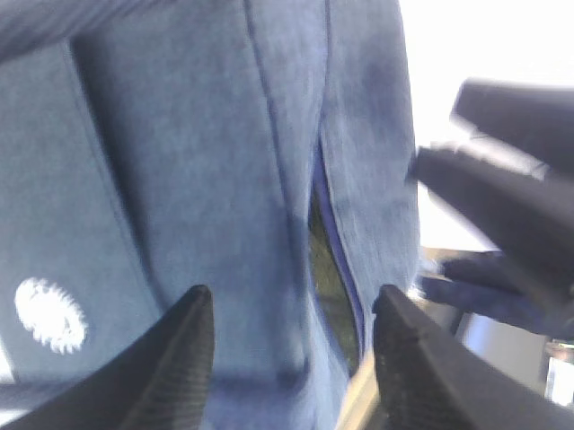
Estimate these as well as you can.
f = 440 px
* **less depth (the point at (217, 305) vs the point at (110, 392)):** The point at (110, 392)
* **the point at (188, 357) distance from viewpoint:** 9.3 cm
* **depth of the point at (163, 337):** 8.9 cm
* **closest to lens, the point at (101, 371) or the point at (200, 415):** The point at (101, 371)
* **the point at (380, 321) distance from lens:** 11.3 cm
